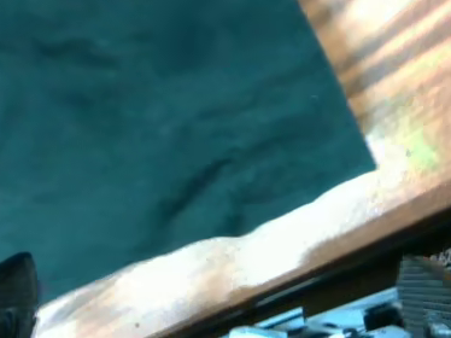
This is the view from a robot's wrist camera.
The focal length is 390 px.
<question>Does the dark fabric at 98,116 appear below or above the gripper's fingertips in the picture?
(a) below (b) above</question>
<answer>(b)</answer>
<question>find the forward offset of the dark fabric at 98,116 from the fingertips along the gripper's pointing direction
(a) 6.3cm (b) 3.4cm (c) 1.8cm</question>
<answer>(a)</answer>
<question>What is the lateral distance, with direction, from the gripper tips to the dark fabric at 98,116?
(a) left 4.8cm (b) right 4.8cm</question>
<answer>(a)</answer>
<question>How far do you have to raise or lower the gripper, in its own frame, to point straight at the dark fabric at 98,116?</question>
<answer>up 1.5cm</answer>
